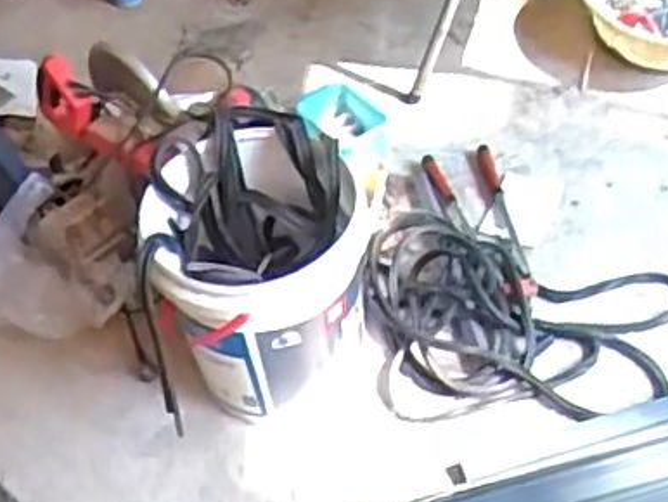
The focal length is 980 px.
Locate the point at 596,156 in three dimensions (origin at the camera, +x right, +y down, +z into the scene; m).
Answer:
(0.515, -0.185, 1.913)

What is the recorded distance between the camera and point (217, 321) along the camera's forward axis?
1.324 metres

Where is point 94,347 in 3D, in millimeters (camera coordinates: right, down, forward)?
(-399, 160, 1658)

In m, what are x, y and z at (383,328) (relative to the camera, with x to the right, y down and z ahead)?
(0.084, 0.130, 1.668)

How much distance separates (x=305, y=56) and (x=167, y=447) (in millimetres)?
967

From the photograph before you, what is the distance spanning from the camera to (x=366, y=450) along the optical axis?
5.011ft

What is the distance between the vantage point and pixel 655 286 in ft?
5.579

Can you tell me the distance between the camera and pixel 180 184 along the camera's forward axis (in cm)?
148.6

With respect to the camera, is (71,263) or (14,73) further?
(14,73)

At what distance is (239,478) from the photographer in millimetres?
1516

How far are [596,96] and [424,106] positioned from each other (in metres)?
0.358

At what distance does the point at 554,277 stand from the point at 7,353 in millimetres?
956

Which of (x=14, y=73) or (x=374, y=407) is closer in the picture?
(x=374, y=407)

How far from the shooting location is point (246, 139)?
1.483 m

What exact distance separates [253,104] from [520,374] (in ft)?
1.997

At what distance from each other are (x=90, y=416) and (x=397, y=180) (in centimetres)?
71.9

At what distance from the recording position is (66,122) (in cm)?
172.8

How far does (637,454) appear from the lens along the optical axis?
137.0cm

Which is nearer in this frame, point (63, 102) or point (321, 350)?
point (321, 350)

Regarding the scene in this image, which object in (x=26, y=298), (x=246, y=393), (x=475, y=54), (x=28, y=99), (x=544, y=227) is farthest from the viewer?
(x=475, y=54)

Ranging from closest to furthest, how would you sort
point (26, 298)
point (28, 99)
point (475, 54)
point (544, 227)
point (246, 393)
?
point (246, 393), point (26, 298), point (544, 227), point (28, 99), point (475, 54)

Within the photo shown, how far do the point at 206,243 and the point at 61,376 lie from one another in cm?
35.2

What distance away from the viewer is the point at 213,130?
1478 millimetres
